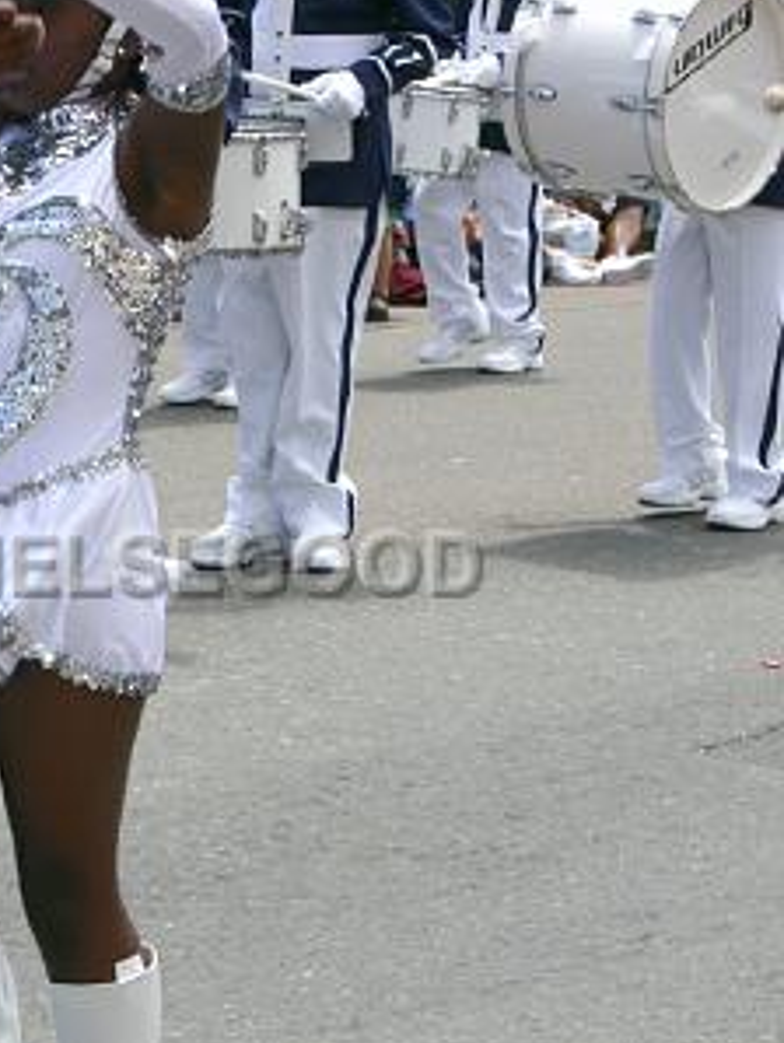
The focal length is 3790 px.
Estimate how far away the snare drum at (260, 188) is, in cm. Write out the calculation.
Opposite edges: (255, 120), (255, 255)
True span ~ 32.2 cm
Span in the image = 255 - 120 = 135 px
Distance from the camera = focal length * true span / span in the image = 3790 * 32.2 / 135 = 904.0 cm
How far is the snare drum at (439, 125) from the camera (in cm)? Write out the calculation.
Opposite edges: (435, 81), (435, 178)
True span ~ 30.4 cm
Span in the image = 178 - 81 = 97 px
Distance from the camera = focal length * true span / span in the image = 3790 * 30.4 / 97 = 1187.8 cm
